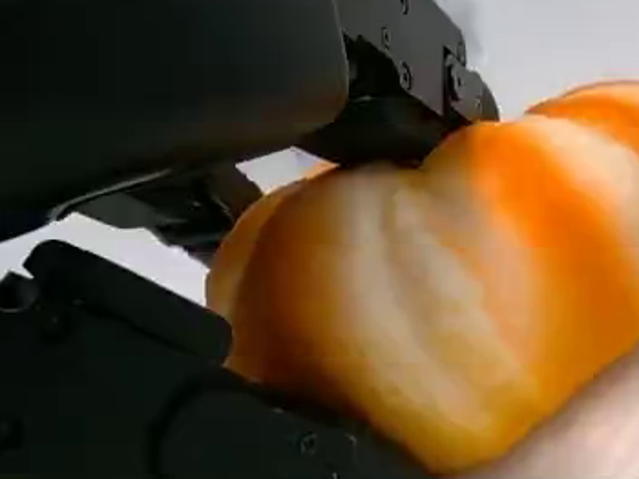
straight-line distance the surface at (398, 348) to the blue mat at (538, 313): Not in this picture.
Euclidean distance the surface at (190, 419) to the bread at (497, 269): 54 millimetres.
